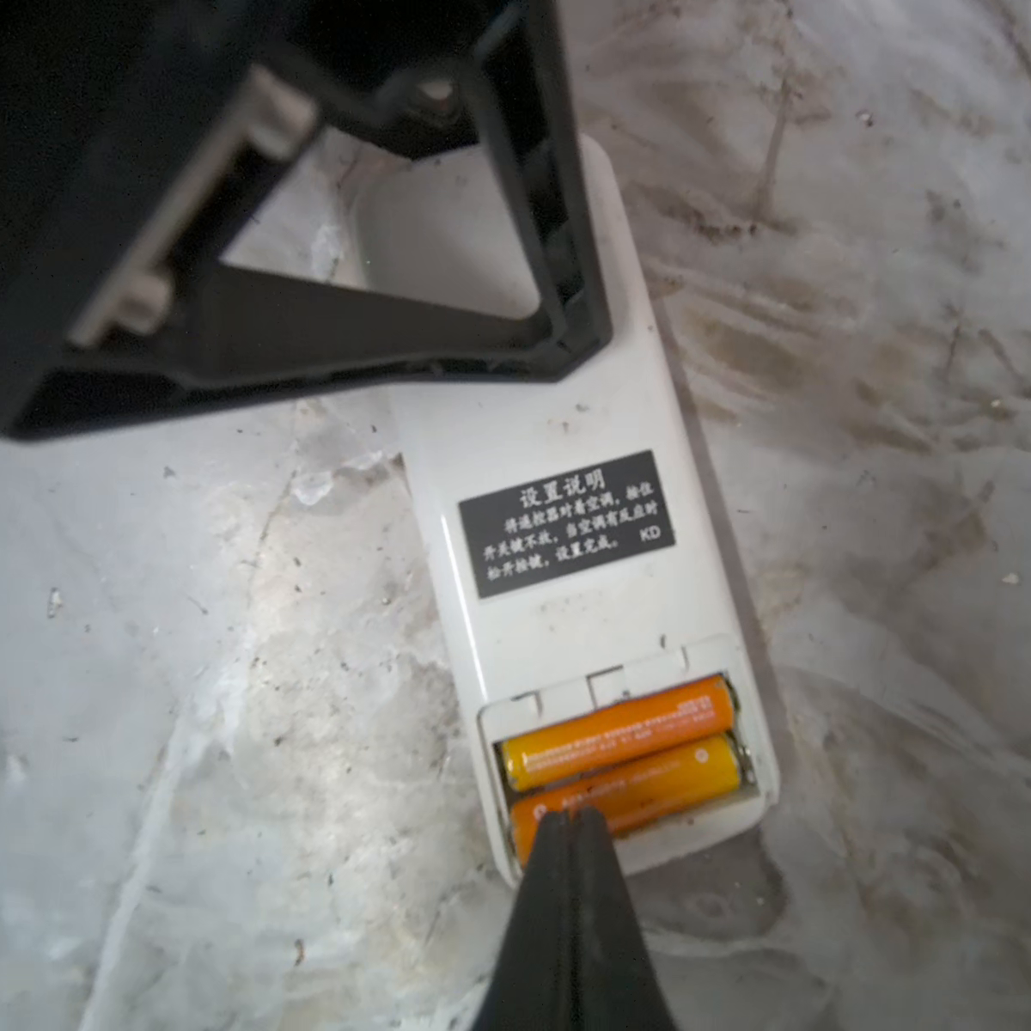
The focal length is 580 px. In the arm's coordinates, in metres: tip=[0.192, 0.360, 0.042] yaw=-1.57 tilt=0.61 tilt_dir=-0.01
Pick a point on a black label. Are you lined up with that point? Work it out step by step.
Black label: pixel (564, 524)
Going straight down, the gripper lands at: (563, 791)
Offset right in the image ≈ 0.000 m
Offset up in the image ≈ 0.049 m
Image right, in the arm's axes = (cos(yaw), sin(yaw)) = (cos(-1.57), sin(-1.57)) = (0.001, -1.000)
Image up, in the arm's axes = (-sin(yaw), cos(yaw)) = (1.000, 0.001)
Move = offset right · image right + offset up · image up = 0.000 · (0.001, -1.000) + 0.049 · (1.000, 0.001) = (0.049, 0.000) m
New position = tip + move = (0.192, 0.360) + (0.049, 0.000) = (0.241, 0.360) m
Distance to move = √(0.049² + 0.000²) = 0.049 m
Lined up (within 0.02 m)? 0.049 ≥ 0.02, so no
